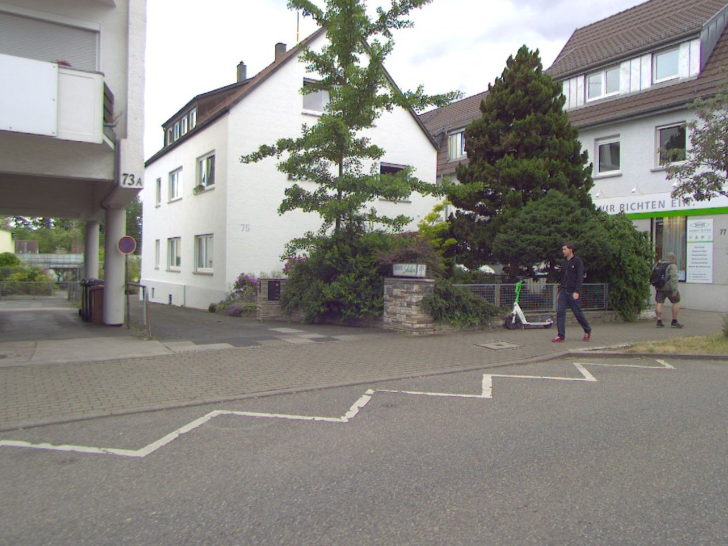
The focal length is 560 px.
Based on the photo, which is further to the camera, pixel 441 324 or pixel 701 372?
pixel 441 324

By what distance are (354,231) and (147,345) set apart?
6.39 meters

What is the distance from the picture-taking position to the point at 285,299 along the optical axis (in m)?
14.0

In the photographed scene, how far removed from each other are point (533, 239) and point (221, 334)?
8.14 metres

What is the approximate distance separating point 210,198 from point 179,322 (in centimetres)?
826

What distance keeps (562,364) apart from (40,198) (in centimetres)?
1365

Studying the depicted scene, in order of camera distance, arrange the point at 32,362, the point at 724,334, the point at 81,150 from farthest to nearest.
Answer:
the point at 724,334 > the point at 81,150 > the point at 32,362

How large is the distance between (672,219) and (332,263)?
44.7ft

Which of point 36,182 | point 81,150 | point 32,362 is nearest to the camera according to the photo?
point 32,362

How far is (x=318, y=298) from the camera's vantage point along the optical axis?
13.3 meters

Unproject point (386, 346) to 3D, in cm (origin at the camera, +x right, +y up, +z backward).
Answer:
(37, -121, -964)

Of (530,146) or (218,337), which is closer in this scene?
(218,337)

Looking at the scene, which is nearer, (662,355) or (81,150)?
(662,355)

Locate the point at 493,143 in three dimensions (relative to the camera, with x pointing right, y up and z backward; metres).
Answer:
(3.95, 3.82, -17.24)

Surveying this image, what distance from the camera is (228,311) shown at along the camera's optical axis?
16.9 meters

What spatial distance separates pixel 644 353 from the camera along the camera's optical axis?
32.3 ft

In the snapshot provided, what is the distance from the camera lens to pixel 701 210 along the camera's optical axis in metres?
18.7

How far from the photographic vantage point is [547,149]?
1678cm

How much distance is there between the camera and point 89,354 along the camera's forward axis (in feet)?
26.7

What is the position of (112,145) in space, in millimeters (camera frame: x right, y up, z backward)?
(-4899, 2385, -10609)

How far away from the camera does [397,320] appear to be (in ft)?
38.3

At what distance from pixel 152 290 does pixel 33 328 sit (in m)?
17.4

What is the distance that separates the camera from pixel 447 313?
11.9 meters
